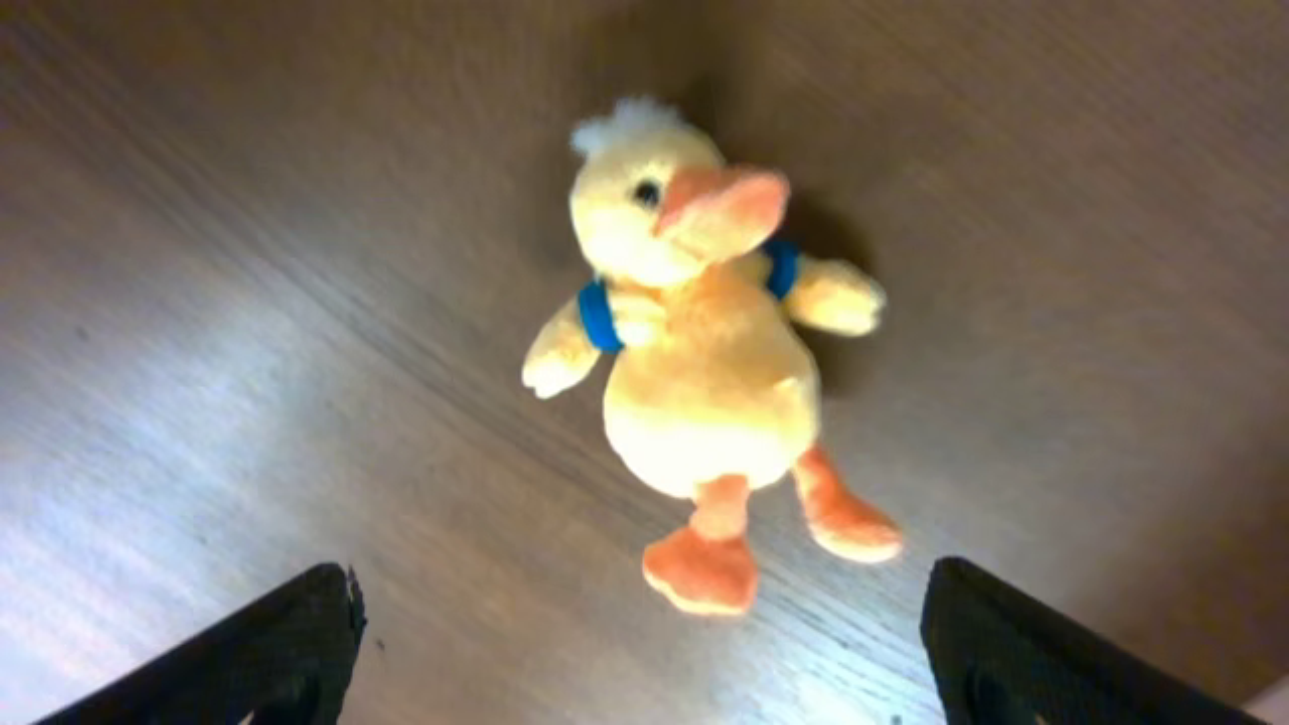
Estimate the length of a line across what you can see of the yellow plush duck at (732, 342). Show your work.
Physical span ≈ 9.2 cm
Edge pixels: (604, 422), (854, 268)
Span in pixels = sqrt((854 - 604)^2 + (422 - 268)^2) = 294 px
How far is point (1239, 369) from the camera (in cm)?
20.7
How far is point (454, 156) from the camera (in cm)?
23.1
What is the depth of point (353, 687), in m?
0.325
